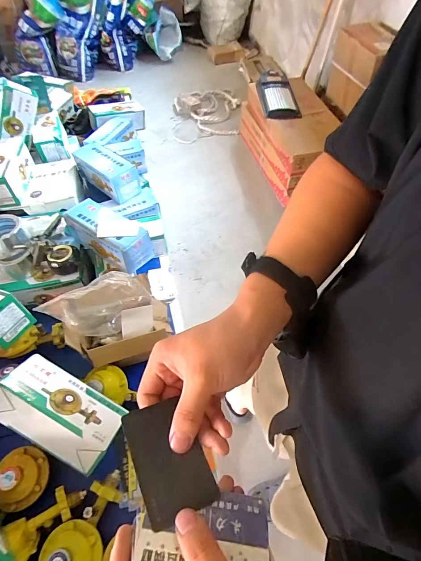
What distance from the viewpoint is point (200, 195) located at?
6.936ft

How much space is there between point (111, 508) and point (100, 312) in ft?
0.97

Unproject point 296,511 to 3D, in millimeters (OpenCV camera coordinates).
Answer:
(133, 356, 494)

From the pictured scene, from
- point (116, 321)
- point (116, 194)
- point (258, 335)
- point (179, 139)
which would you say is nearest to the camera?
point (258, 335)

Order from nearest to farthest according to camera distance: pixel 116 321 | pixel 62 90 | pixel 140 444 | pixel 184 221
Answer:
pixel 140 444 → pixel 116 321 → pixel 62 90 → pixel 184 221

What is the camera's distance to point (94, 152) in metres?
0.82

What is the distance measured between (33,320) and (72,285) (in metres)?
0.11

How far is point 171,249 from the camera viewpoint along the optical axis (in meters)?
1.86

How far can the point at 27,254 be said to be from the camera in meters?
0.64

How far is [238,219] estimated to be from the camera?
2075 millimetres

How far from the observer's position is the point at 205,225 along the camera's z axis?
2011 mm

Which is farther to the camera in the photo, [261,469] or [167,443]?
[261,469]

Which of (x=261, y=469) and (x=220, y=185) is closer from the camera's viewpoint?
(x=261, y=469)

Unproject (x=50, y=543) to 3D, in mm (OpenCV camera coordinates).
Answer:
(-215, 353, 430)

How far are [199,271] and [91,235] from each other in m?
1.12

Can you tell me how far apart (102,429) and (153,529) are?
28.0 cm

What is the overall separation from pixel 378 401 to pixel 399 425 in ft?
0.07

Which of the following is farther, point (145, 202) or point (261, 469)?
point (261, 469)

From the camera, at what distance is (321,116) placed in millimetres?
1957

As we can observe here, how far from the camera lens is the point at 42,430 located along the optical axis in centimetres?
46.7

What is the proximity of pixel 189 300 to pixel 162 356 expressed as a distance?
1360mm

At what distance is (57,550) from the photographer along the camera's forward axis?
0.42 m

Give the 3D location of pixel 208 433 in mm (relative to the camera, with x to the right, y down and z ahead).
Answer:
(-1, 124, 260)
